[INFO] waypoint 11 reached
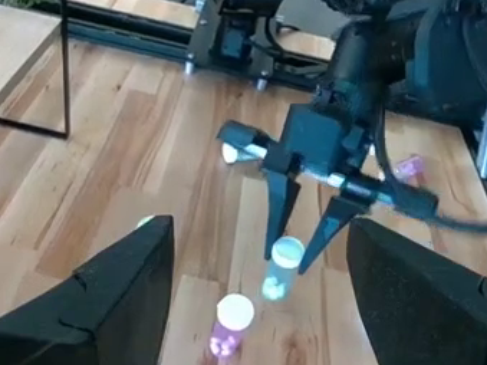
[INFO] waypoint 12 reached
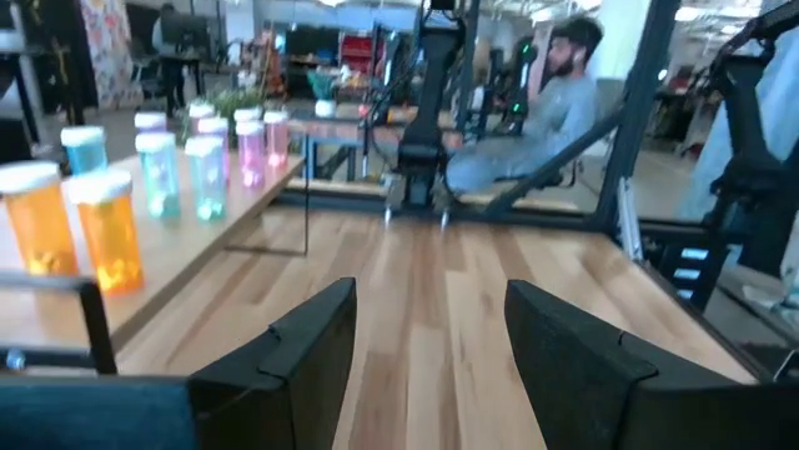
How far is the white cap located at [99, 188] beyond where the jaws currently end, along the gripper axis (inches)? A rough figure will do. About 4 in, forward only.
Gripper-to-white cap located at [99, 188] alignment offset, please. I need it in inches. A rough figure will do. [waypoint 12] Move the gripper 6 in left and 0 in up.
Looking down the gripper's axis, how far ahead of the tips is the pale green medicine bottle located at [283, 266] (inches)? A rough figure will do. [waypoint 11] About 10 in.
